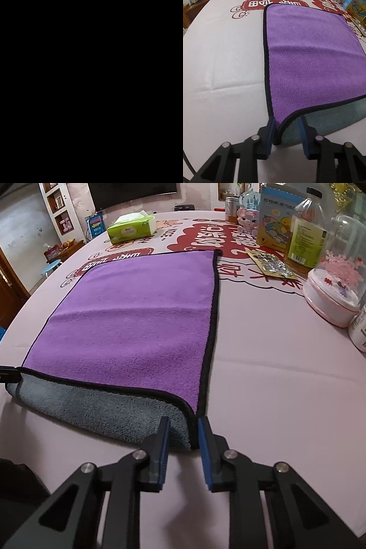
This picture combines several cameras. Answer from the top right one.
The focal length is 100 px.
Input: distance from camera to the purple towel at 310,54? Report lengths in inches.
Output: 6.5 inches
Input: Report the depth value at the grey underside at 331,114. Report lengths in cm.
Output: 13.5 centimetres
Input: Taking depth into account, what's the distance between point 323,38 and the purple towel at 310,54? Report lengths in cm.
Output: 6.6 centimetres
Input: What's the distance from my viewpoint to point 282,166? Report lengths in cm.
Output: 12.4 centimetres
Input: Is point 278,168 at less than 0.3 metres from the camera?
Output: yes
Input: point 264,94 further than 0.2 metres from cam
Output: no
